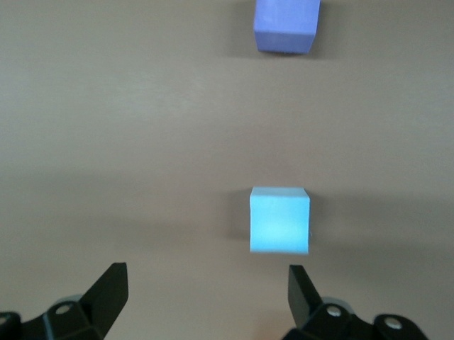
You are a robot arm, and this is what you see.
Figure out whether the blue block @ (279, 219) lies left or right of the hand.
Right
What's the planar correction from the current tool axis to the purple block @ (286, 25)?
Right 6.7 centimetres and up 18.6 centimetres
Teleop check — nudging the hand 6 centimetres forward, would it still be short of the blue block @ (279, 219)? Yes or no?
Yes
Would the purple block @ (286, 25) remain out ahead of the end effector after it moves 4.8 centimetres forward? Yes or no?
Yes
